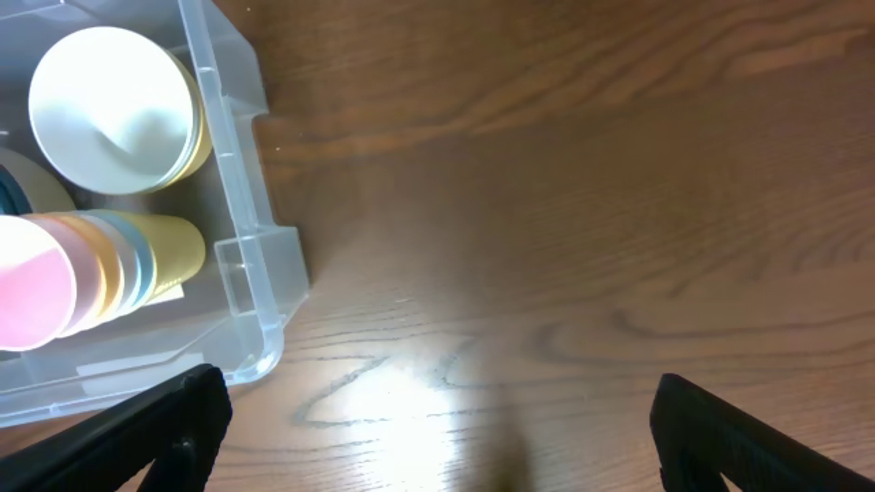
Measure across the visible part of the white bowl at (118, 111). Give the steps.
Actual size ~ 11.6 cm
Edge pixels: (94, 28), (136, 193)
Apparent size = sqrt((136 - 94)**2 + (193 - 28)**2) = 170 px
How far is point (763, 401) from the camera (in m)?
0.407
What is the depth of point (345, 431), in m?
0.422
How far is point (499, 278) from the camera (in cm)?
40.1
